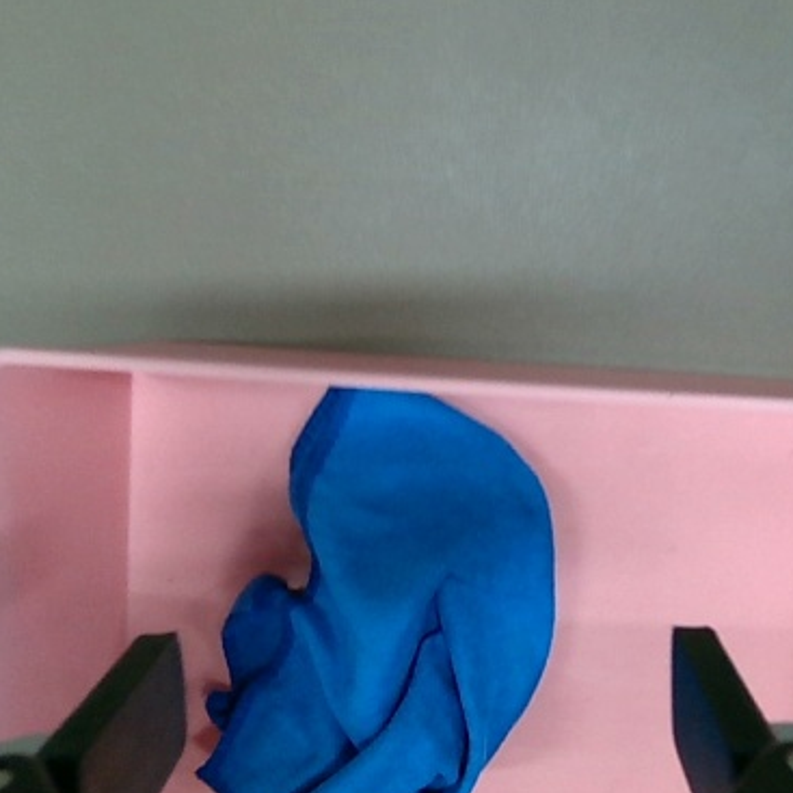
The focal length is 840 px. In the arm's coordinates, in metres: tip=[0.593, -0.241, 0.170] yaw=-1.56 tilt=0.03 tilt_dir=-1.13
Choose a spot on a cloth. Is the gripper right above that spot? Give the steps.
Cloth: pixel (383, 677)
Spot straight below the gripper: (439, 456)
Offset right in the picture ≈ -0.020 m
Offset up in the picture ≈ -0.074 m
Picture right, in the arm's axes = (cos(yaw), sin(yaw)) = (cos(-1.56), sin(-1.56)) = (0.011, -1.000)
Picture up, in the arm's axes = (-sin(yaw), cos(yaw)) = (1.000, 0.011)
Move = offset right × picture right + offset up × picture up = -0.020 × (0.011, -1.000) + (-0.074) × (1.000, 0.011) = (-0.074, 0.019) m
New position = tip + move = (0.593, -0.241) + (-0.074, 0.019) = (0.519, -0.222) m
Length of the move = √((-0.074)² + 0.019²) = 0.076 m
Lined up (within 0.02 m)? 0.076 ≥ 0.02, so no
